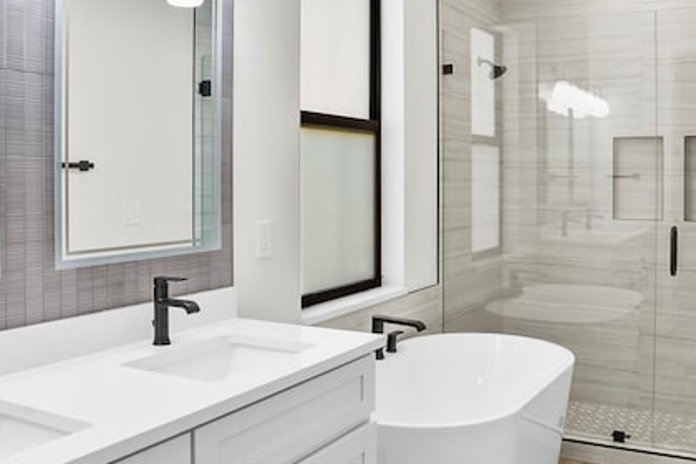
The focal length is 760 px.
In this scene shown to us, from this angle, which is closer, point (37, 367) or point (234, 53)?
point (37, 367)

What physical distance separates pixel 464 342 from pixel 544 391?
0.69 m

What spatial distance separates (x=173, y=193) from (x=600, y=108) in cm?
219

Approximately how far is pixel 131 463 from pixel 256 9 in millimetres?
1530

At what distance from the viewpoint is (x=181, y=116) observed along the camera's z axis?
2035 mm

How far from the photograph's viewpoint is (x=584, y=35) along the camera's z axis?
11.2 ft

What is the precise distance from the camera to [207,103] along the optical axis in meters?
2.11

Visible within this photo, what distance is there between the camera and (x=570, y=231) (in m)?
3.51

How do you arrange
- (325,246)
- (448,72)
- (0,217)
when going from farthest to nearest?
(448,72), (325,246), (0,217)

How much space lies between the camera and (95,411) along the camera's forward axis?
129 centimetres

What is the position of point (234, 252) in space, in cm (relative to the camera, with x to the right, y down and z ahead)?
(-33, 6, 225)

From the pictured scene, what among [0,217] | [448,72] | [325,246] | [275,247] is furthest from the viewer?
[448,72]

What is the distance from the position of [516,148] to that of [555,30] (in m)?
0.57

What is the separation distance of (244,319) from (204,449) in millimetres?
944

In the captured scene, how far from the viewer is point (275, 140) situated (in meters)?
2.40

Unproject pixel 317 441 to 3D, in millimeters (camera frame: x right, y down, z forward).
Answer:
(-65, 445, 1637)

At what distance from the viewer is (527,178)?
3.59m

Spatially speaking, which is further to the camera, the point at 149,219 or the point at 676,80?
the point at 676,80

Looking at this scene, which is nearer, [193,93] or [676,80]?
[193,93]

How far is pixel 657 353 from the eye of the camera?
339cm

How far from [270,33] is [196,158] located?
0.54 metres

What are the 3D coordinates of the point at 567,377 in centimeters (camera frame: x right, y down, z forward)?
(83, 55, 287)

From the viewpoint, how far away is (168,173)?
2005mm
